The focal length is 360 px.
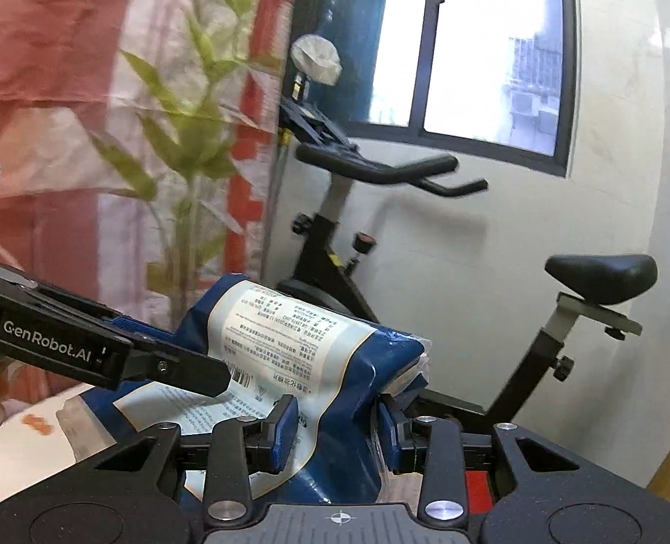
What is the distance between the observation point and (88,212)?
1.519 feet

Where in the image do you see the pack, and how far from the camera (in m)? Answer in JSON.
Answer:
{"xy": [299, 351], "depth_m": 0.148}

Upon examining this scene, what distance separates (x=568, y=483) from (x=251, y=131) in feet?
2.546

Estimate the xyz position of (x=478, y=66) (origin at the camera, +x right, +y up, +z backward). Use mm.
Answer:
(477, 711, -1047)

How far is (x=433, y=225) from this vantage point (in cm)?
105.5

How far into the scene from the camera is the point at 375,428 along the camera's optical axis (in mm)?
127

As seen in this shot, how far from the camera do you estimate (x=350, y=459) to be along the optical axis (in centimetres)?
12.3

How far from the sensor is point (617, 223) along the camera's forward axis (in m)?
0.776

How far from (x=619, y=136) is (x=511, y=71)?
43.1 cm

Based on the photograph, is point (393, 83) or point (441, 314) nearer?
point (441, 314)

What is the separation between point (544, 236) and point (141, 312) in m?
0.980

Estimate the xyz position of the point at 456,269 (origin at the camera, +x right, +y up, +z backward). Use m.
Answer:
(0.350, 0.012, -1.029)

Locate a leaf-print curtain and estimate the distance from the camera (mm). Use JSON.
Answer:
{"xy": [106, 118], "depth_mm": 443}

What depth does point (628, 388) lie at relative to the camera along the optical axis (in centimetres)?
62.8

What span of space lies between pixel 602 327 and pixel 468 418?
48.1 cm

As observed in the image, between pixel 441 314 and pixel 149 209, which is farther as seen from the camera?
pixel 441 314

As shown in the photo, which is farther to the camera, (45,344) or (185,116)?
(185,116)

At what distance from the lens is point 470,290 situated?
1013mm

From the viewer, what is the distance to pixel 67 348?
0.340ft
